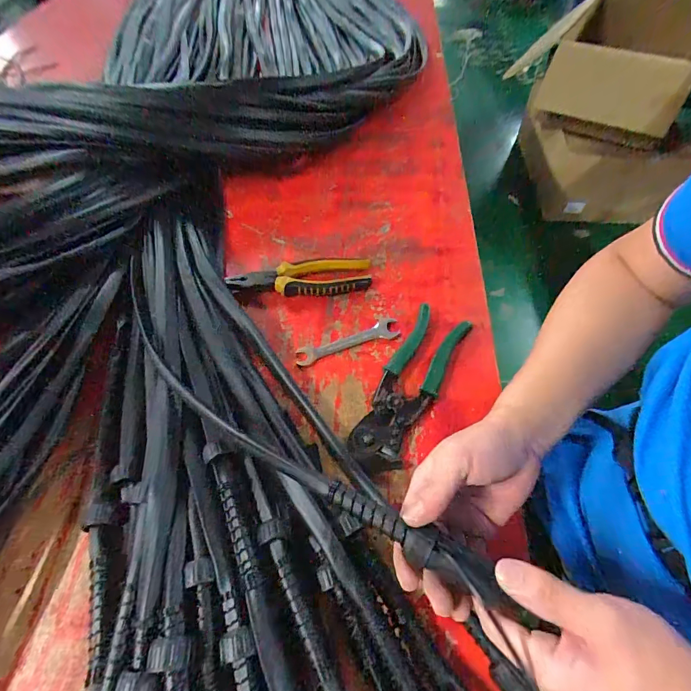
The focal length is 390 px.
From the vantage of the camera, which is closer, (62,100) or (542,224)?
(62,100)

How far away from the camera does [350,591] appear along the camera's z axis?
1.062ft

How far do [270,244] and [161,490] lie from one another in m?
0.373

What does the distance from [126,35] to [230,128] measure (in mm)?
656

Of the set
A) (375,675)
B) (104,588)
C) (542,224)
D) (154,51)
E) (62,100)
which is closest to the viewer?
(375,675)

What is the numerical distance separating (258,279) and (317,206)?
0.656 ft

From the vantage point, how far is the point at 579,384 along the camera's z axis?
35.2 cm

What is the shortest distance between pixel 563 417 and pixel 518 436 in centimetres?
5.4

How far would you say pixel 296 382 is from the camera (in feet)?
1.489

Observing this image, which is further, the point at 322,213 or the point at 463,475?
the point at 322,213

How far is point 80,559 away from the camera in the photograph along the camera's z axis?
363 millimetres

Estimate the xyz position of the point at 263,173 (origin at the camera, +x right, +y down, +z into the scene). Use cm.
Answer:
(-13.9, -29.2, 65.4)

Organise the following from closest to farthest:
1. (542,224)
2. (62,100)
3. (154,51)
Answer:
(62,100) → (154,51) → (542,224)

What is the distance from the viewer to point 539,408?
337 mm

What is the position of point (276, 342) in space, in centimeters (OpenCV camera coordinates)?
(-8.5, -0.4, 48.1)

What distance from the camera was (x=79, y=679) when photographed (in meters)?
0.318

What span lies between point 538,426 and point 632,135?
164.0 cm

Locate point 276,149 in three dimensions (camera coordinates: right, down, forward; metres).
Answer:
(-0.114, -0.324, 0.637)

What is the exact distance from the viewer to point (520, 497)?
325 millimetres

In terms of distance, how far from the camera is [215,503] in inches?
13.36

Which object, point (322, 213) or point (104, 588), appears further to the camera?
point (322, 213)

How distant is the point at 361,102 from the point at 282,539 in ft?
2.345

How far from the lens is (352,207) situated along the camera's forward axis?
2.041 feet
